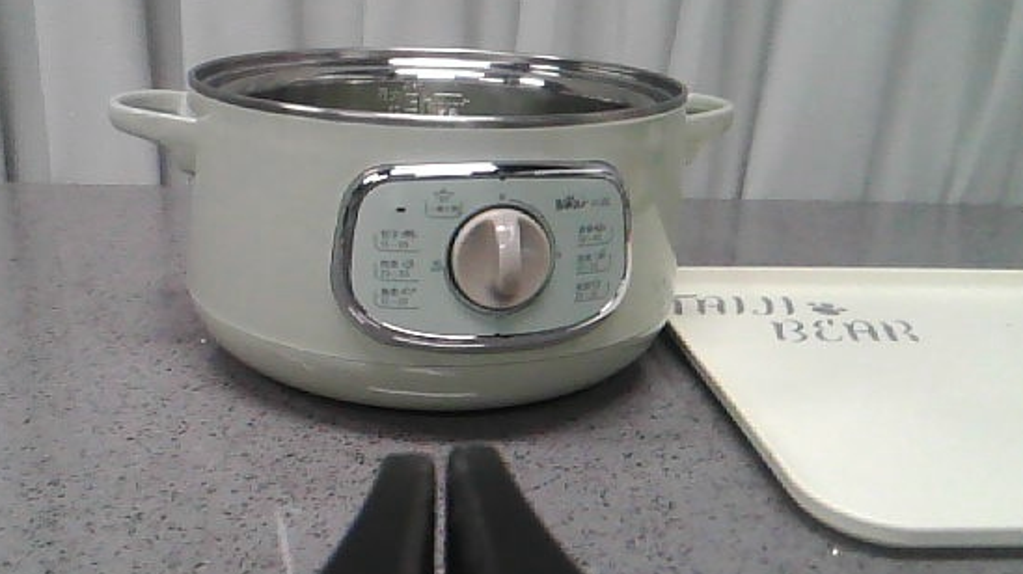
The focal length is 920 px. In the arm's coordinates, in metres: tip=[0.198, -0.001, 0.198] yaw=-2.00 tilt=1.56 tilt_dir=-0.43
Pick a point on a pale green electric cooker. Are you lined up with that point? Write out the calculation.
Pale green electric cooker: pixel (435, 228)
Spot straight below the gripper: below the picture
Offset right in the picture ≈ 0.006 m
Offset up in the picture ≈ 0.230 m
Picture right, in the arm's axes = (cos(yaw), sin(yaw)) = (cos(-2.00), sin(-2.00)) = (-0.416, -0.909)
Picture up, in the arm's axes = (-sin(yaw), cos(yaw)) = (0.909, -0.416)
Move = offset right × picture right + offset up × picture up = 0.006 × (-0.416, -0.909) + 0.230 × (0.909, -0.416) = (0.207, -0.101) m
Goal = tip + move = (0.198, -0.001) + (0.207, -0.101) = (0.405, -0.102) m
Distance to move = √(0.207² + (-0.101)²) = 0.230 m
Lined up (within 0.02 m)? 0.230 ≥ 0.02, so no
